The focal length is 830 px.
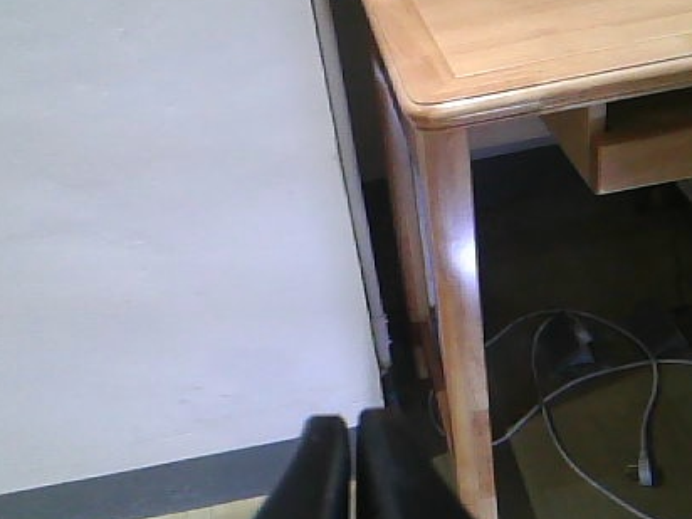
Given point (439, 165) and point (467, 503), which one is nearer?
point (439, 165)

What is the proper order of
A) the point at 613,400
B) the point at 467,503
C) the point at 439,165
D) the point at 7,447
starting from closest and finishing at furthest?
the point at 439,165 → the point at 467,503 → the point at 7,447 → the point at 613,400

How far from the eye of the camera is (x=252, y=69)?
2.980 ft

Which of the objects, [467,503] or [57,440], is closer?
[467,503]

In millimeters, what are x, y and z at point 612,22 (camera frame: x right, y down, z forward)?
(226, -201, 709)

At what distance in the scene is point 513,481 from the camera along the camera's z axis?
1269 mm

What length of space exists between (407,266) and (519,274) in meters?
0.426

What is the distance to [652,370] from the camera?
1414mm

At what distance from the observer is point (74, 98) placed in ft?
2.966

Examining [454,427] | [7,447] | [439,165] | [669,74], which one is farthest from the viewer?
[7,447]

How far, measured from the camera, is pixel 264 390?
118.0 cm

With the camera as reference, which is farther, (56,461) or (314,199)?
(56,461)

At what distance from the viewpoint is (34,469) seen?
3.986 feet

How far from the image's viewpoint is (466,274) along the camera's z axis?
0.750m

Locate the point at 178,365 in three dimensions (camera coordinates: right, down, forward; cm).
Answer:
(-22.7, 14.4, 113.5)

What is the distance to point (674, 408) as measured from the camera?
133.6 cm

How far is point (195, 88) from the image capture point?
91.3 cm

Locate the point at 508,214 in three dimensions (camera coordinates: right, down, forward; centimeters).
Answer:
(36.4, -10.1, 186.3)

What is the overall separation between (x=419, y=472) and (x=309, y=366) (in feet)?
3.528

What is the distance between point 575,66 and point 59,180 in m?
0.596

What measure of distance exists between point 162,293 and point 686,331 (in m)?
0.934

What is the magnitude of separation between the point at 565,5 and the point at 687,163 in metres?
0.186

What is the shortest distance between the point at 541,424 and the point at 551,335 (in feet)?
0.692
